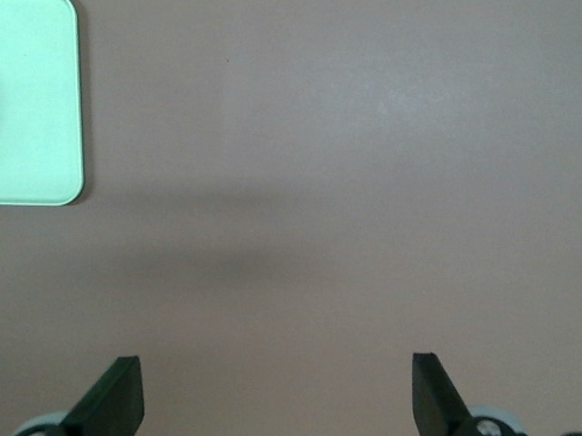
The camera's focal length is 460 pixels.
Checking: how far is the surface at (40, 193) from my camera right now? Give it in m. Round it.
I'd estimate 0.59 metres.
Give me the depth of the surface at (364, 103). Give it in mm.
Around 559 millimetres.
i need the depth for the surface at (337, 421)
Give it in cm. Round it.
Close to 63 centimetres.
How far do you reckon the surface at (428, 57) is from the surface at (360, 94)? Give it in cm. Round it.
Close to 9 centimetres.
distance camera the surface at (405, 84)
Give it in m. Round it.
0.55 metres.
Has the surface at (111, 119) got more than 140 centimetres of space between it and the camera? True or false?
false
